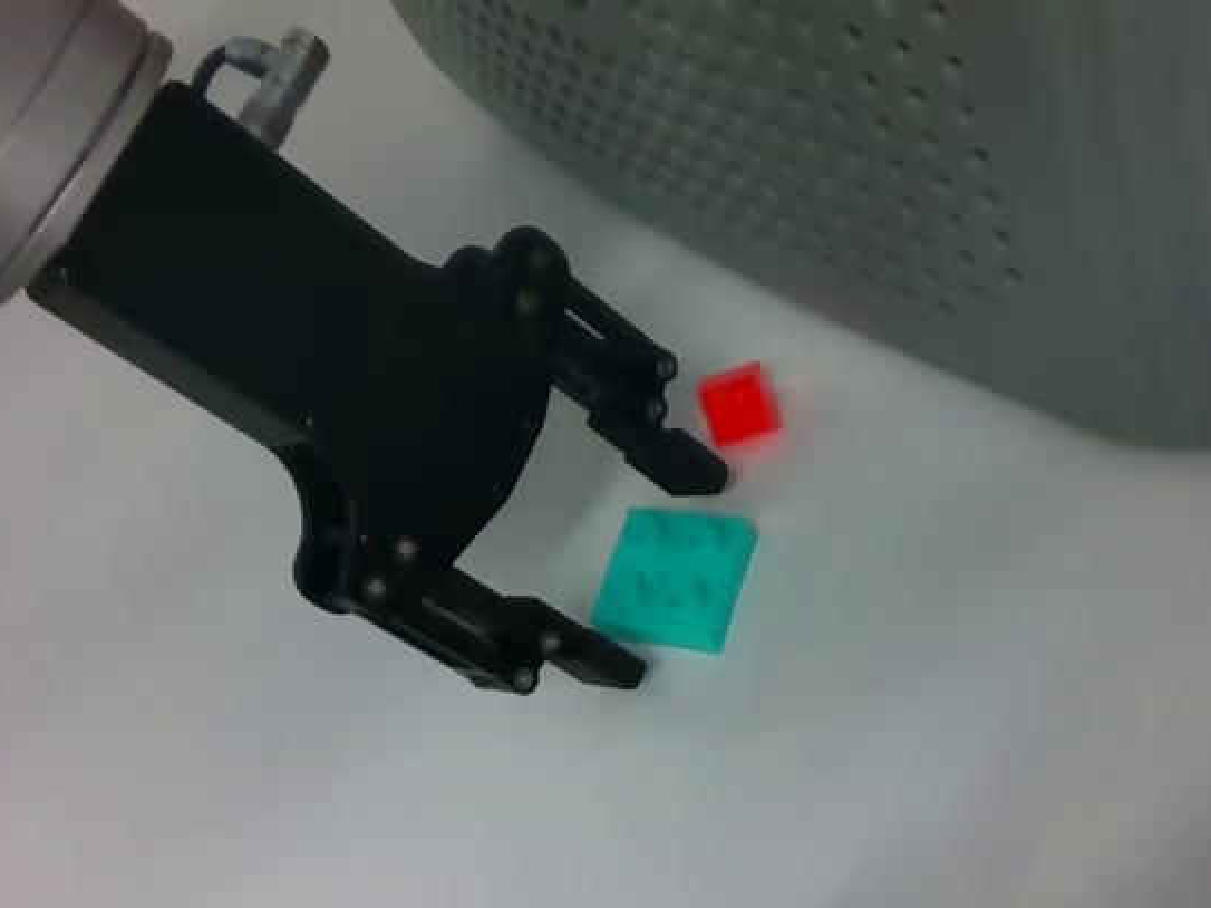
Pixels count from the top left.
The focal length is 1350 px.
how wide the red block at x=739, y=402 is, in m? Close to 0.017 m.
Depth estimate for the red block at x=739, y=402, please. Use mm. Roughly 326 mm from the viewpoint.
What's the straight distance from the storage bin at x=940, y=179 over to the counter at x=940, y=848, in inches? roughly 5.0 in
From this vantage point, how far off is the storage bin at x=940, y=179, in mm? Roughly 242 mm.
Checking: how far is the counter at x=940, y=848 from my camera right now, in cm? Looks like 26.5 cm.
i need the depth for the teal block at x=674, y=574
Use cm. About 31.1 cm from the camera.
